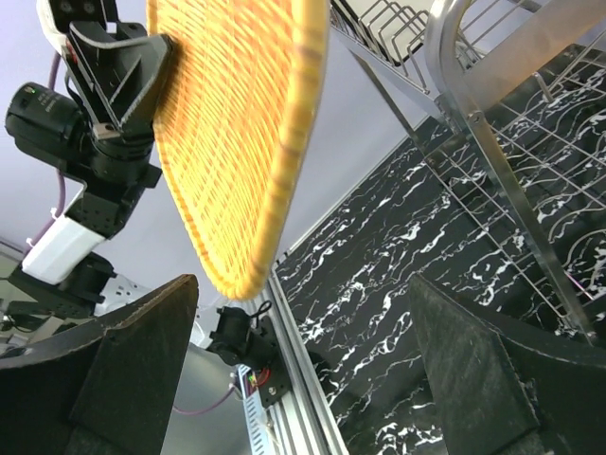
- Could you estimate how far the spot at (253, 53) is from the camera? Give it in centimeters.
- 15.5 centimeters
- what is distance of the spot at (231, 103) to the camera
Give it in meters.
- 0.188 meters
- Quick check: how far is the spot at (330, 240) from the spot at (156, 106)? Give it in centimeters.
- 59.7 centimeters
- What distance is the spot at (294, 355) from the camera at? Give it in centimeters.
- 70.3 centimeters
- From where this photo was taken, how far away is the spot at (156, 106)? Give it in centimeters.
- 27.1 centimeters
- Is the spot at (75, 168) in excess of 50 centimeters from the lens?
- no
